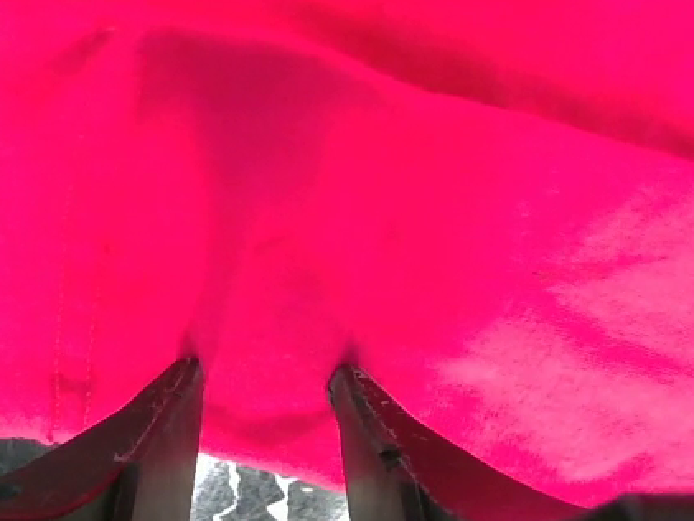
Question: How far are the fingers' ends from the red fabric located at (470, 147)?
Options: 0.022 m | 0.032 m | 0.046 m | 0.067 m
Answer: 0.067 m

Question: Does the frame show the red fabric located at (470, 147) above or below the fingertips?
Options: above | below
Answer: above

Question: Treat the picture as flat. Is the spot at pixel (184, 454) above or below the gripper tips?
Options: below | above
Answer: below

